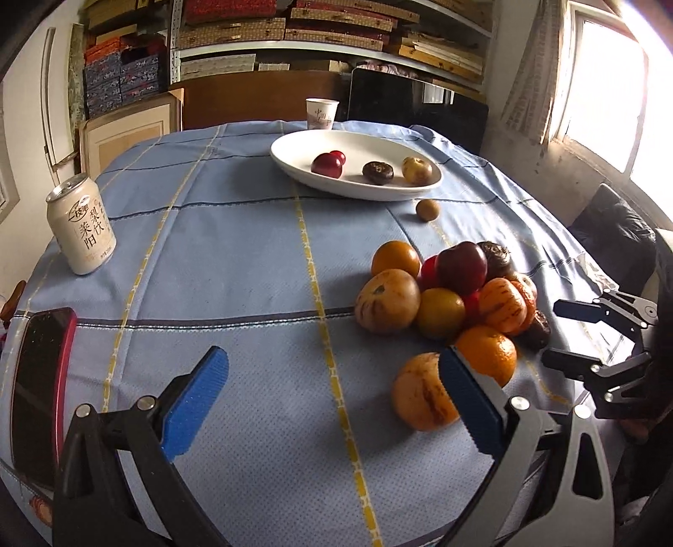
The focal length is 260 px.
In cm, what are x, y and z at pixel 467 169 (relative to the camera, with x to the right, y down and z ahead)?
(31.1, -24.9, 50.1)

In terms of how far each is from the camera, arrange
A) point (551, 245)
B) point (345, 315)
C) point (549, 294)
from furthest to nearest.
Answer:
point (551, 245) → point (549, 294) → point (345, 315)

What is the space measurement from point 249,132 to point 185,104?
0.872 m

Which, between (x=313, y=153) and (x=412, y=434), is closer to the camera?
(x=412, y=434)

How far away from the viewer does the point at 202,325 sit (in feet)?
0.540

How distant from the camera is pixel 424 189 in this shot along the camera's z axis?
0.281 meters

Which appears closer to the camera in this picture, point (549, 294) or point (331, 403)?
point (331, 403)

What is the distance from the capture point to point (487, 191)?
0.394m

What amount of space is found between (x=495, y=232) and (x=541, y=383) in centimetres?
23.4

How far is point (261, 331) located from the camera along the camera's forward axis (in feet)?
0.555

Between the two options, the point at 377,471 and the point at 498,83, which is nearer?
the point at 377,471

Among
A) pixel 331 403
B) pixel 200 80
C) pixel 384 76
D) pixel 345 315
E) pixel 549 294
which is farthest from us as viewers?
pixel 384 76

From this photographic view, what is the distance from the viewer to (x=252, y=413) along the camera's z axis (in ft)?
0.420

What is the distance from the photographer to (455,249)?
0.173 metres

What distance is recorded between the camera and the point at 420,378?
0.384ft

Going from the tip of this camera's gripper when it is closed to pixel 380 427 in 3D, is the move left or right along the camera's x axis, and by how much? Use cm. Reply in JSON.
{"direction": "right", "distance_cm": 2.7}

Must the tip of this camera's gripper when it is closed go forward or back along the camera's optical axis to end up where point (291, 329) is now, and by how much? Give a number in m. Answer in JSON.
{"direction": "forward", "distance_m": 0.042}

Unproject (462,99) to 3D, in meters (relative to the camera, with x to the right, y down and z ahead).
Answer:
(0.807, -1.107, 1.171)

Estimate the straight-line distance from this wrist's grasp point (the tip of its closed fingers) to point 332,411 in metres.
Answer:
0.042

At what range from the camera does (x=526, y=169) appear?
1186mm

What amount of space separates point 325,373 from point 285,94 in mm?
1367

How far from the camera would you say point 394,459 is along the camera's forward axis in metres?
0.111

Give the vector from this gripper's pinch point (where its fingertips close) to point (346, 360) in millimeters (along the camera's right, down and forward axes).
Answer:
(9, 19, 30)

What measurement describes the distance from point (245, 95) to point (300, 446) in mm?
1406

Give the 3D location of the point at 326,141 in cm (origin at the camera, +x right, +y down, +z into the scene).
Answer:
(-1.1, -24.7, 42.2)

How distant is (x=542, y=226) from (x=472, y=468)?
0.453 metres

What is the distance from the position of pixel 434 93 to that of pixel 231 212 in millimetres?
1496
